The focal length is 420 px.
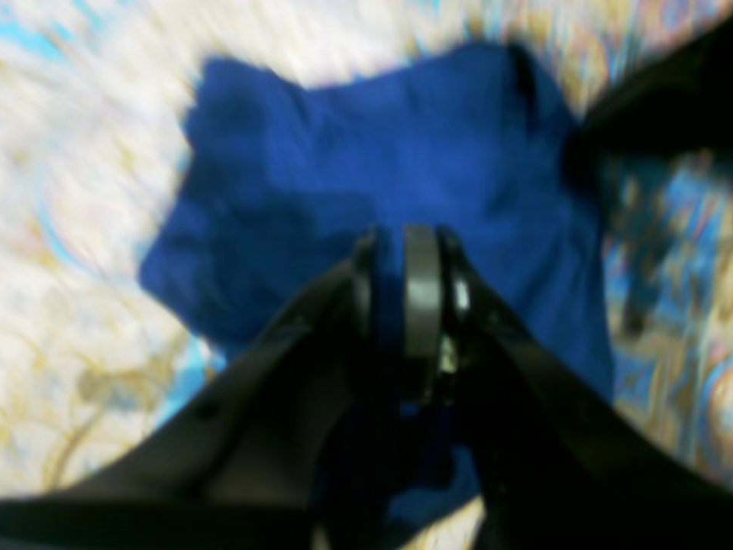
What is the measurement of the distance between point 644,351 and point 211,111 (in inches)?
10.37

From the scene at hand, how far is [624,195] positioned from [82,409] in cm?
29.6

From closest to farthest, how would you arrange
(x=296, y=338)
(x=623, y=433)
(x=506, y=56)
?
1. (x=623, y=433)
2. (x=296, y=338)
3. (x=506, y=56)

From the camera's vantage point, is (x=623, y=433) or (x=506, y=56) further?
(x=506, y=56)

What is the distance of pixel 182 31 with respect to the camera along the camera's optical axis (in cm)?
22.0

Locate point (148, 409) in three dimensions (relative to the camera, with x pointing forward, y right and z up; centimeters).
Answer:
(18.7, -9.3, -5.8)

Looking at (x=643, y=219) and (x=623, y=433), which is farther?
(x=643, y=219)

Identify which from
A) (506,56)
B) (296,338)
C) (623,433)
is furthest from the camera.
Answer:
(506,56)

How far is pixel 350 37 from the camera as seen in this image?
0.759 feet

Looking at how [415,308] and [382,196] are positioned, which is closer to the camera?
[415,308]

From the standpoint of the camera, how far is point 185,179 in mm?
206

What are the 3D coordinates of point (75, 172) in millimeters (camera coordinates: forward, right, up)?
(202, -131, 47)

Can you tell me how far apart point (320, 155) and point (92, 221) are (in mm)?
108

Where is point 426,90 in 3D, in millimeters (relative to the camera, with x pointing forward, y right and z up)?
(228, 34, 102)

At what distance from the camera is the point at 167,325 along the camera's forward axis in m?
0.194

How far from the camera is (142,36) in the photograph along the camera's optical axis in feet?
0.714

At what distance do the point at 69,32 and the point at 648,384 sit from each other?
349 millimetres

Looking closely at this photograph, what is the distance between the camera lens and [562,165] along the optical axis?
0.233 metres

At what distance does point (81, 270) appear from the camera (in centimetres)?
19.4

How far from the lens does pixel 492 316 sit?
84mm

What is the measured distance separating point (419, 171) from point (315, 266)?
3.01 inches

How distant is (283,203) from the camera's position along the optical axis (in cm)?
21.2

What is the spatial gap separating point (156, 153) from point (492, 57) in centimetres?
18.6
